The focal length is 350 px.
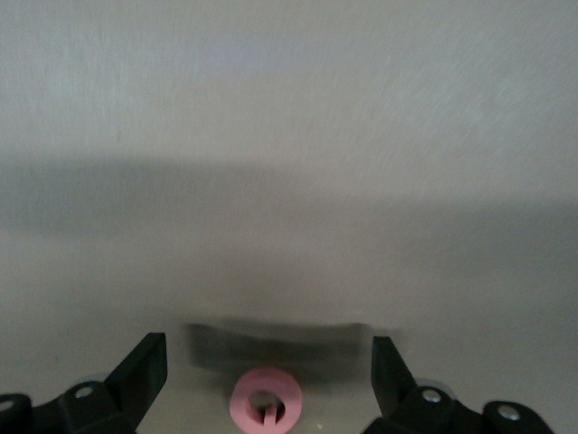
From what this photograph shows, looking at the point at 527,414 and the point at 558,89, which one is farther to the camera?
the point at 558,89

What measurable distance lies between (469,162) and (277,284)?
95 mm

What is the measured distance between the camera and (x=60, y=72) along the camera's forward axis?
5.41 inches

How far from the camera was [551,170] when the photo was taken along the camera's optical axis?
0.468 feet

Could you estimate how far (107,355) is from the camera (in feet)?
0.532

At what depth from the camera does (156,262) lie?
0.152 meters

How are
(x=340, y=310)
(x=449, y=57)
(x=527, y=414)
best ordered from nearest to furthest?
(x=527, y=414) → (x=449, y=57) → (x=340, y=310)

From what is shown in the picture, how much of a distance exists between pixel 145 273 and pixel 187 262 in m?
0.020

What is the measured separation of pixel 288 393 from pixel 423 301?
2.88 inches

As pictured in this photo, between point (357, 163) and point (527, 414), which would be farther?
point (357, 163)

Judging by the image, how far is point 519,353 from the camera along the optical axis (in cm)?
15.9

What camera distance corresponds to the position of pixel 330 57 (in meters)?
0.135

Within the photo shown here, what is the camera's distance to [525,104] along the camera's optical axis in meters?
0.138

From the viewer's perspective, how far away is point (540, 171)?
143 millimetres

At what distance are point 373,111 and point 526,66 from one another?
0.201ft

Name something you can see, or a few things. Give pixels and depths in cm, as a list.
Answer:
- pink round letter (239, 410): 15.9 cm

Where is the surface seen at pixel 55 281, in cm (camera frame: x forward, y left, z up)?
(15.5, 10.6, -2.7)

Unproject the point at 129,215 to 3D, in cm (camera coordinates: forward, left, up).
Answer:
(14.8, 6.9, 0.2)
